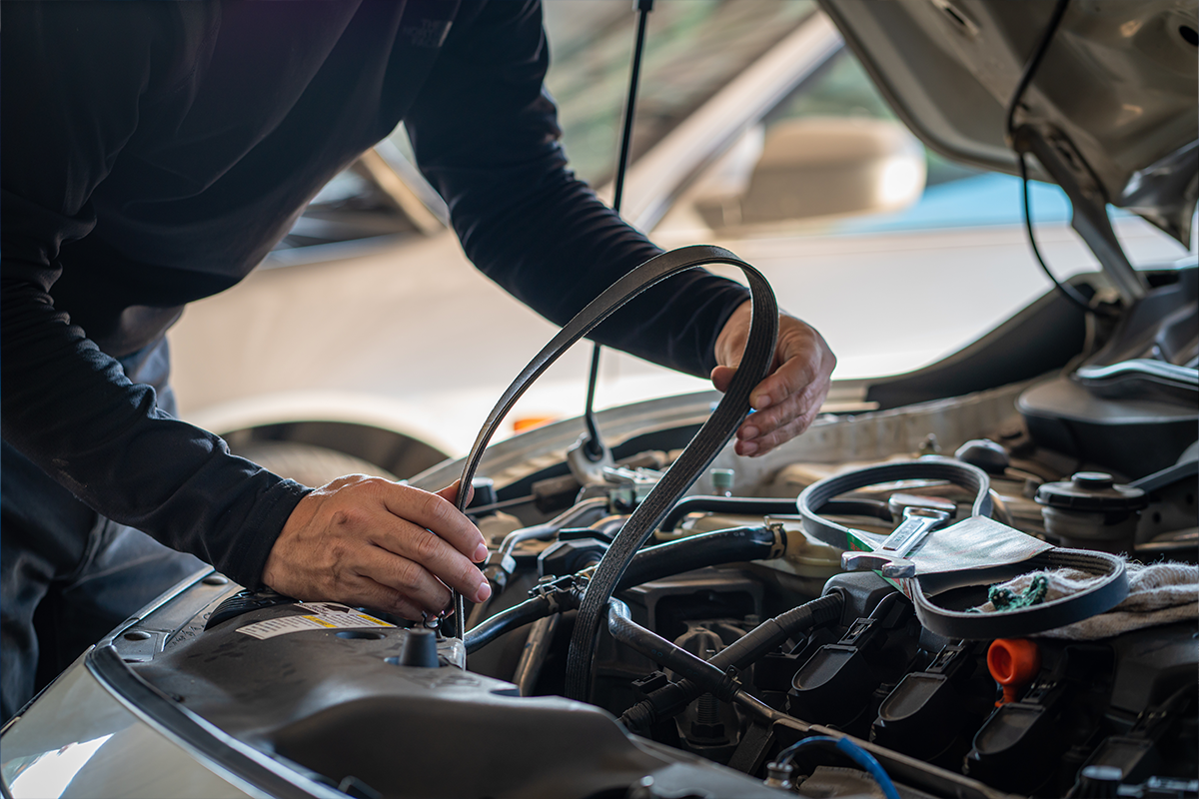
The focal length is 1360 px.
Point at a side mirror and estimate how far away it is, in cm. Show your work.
Location: (822, 175)
Endpoints: (695, 206), (923, 151)
Size in the image = sqrt((923 - 695)**2 + (206 - 151)**2) = 235 px
Real size ~ 24.0 cm
Distance from the camera = focal length * real size / size in the image = 1360 * 24.0 / 235 = 138.9 cm
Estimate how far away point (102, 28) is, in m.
0.531
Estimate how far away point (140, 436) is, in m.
0.550
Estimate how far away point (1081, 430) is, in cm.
77.7
